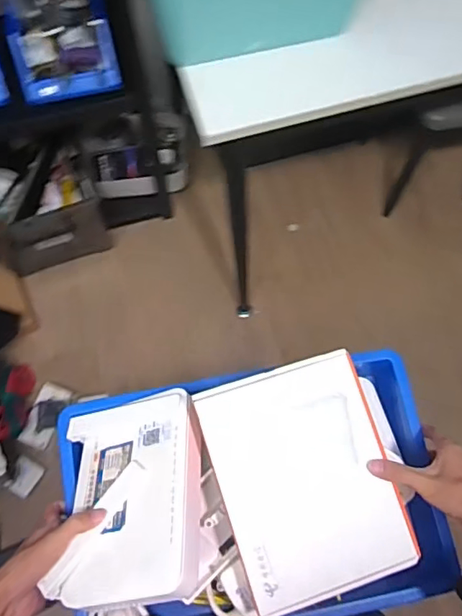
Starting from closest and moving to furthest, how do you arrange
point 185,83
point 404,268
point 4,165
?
point 185,83
point 4,165
point 404,268

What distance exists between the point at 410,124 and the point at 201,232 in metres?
0.74

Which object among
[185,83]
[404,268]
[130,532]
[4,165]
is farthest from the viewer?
[404,268]

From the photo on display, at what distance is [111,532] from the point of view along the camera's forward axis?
0.55 metres

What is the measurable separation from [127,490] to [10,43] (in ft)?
3.47

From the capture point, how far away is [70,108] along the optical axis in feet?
5.39

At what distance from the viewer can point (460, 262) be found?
177.6 centimetres

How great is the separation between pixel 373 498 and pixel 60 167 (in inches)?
55.71

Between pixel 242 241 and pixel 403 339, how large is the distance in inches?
28.73

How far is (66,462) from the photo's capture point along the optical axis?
2.114 ft

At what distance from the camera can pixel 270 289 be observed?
170.7 cm

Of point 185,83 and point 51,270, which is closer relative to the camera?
point 185,83

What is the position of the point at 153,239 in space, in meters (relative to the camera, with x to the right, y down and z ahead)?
(-0.246, -0.217, 1.744)

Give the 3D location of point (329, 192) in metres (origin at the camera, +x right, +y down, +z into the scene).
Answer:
(0.331, -0.389, 1.840)

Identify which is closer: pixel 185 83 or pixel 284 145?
pixel 185 83

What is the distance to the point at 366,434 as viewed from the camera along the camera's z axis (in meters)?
0.58

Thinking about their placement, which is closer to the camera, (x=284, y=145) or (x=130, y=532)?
(x=130, y=532)

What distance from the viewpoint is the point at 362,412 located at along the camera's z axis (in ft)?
1.92

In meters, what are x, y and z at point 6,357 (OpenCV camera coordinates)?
(-0.655, 0.146, 1.585)

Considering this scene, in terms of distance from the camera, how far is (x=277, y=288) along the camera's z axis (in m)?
1.70

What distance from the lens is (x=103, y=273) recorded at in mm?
1728

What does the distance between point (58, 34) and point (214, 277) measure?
0.80 m

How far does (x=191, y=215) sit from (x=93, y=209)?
1.346 feet
